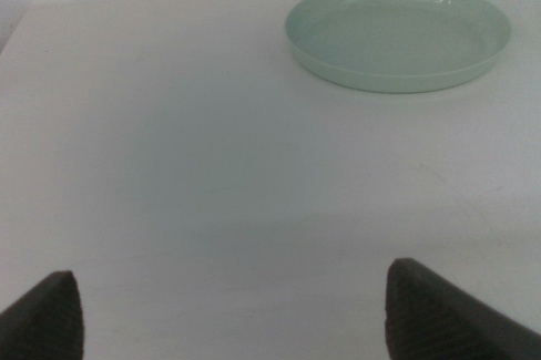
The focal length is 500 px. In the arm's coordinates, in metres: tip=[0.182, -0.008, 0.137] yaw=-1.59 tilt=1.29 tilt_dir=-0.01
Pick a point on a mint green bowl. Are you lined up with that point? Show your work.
Mint green bowl: pixel (399, 37)
Going straight down, the gripper lands: below the picture
Error right in the picture ≈ 0.152 m
Error up in the picture ≈ 0.350 m
Picture right, in the arm's axes = (cos(yaw), sin(yaw)) = (cos(-1.59), sin(-1.59)) = (-0.019, -1.000)
Picture up, in the arm's axes = (-sin(yaw), cos(yaw)) = (1.000, -0.019)
Move = error right × picture right + error up × picture up = 0.152 × (-0.019, -1.000) + 0.350 × (1.000, -0.019) = (0.347, -0.159) m
Goal = tip + move = (0.182, -0.008) + (0.347, -0.159) = (0.529, -0.167) m
Distance to move = √(0.347² + (-0.159)²) = 0.382 m
Lined up (within 0.02 m)? 0.382 ≥ 0.02, so no
